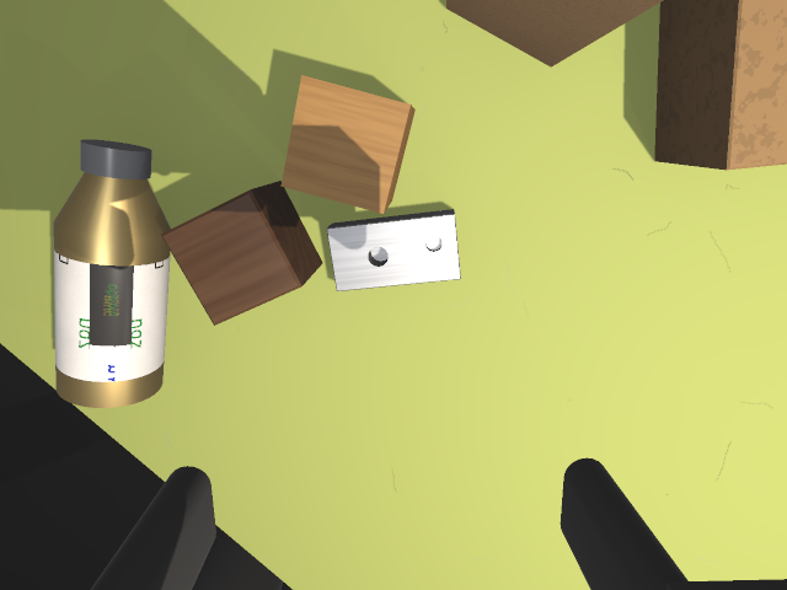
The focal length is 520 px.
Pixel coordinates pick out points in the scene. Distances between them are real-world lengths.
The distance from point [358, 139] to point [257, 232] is 60 mm.
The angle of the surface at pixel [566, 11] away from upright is 0 degrees.
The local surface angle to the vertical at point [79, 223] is 62 degrees.
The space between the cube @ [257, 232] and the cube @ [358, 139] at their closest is 13 mm.
